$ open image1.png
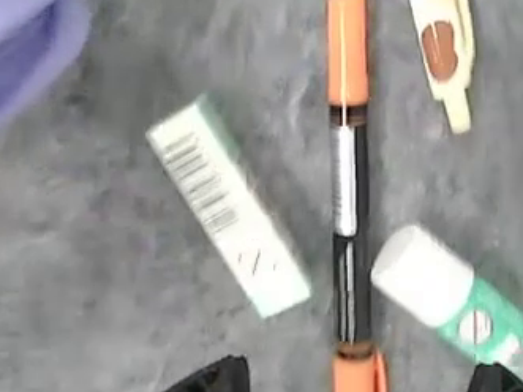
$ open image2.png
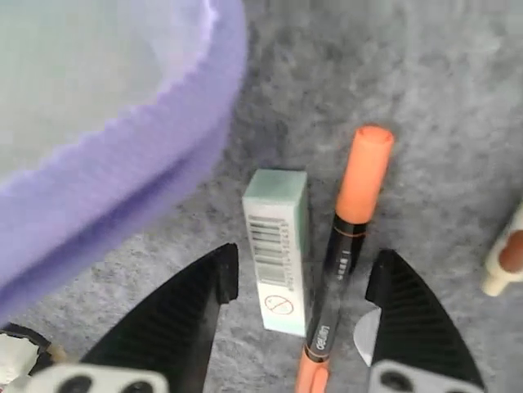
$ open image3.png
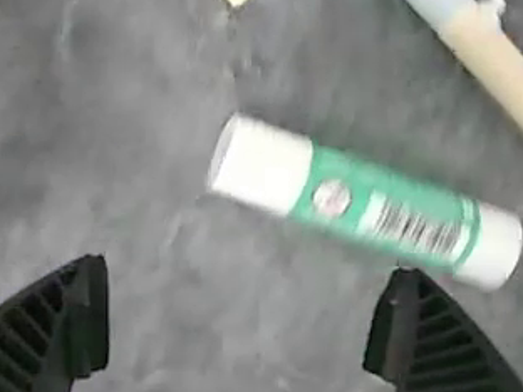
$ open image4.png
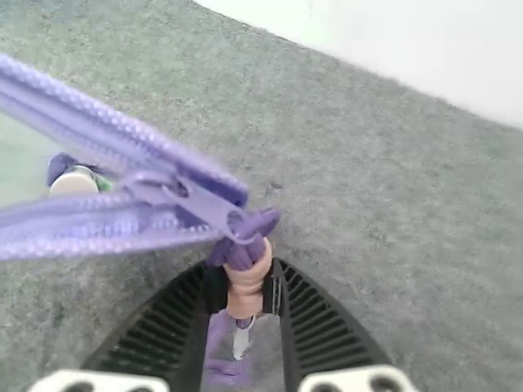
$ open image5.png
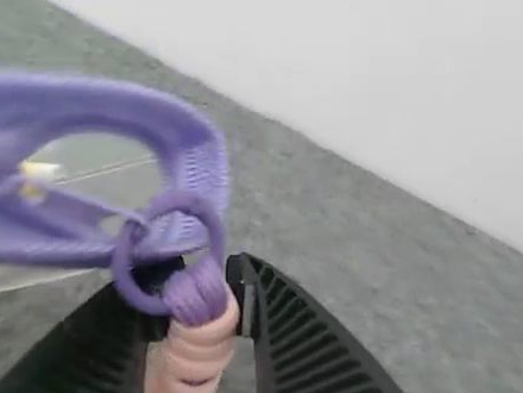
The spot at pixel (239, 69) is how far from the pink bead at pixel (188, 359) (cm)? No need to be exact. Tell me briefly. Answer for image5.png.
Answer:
Roughly 40 cm.
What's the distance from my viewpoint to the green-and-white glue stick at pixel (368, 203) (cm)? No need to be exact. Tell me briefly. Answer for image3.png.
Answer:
21 cm.
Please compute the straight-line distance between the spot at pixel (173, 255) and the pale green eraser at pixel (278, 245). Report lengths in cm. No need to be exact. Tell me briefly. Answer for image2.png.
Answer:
Estimated: 6 cm.
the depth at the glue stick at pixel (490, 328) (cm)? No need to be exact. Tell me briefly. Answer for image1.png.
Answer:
Depth: 20 cm.
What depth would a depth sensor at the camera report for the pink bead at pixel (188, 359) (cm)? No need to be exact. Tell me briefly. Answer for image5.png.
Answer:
The pink bead at pixel (188, 359) sits about 11 cm away.
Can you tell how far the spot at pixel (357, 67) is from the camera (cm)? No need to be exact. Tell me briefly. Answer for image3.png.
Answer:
Estimated at 22 cm.
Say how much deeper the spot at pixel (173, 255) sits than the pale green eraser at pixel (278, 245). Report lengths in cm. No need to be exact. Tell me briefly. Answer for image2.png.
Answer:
About 4 cm further away.
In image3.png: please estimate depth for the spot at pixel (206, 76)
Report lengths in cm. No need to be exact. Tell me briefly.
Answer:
About 21 cm.
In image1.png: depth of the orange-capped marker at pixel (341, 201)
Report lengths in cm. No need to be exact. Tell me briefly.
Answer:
21 cm, roughly.
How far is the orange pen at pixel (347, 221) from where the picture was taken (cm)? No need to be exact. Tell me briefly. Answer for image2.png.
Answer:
It's roughly 11 cm from the lens.
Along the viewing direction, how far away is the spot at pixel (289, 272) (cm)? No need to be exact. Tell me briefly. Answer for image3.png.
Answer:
Maybe 22 cm.
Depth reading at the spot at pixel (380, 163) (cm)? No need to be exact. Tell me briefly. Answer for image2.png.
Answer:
About 10 cm.
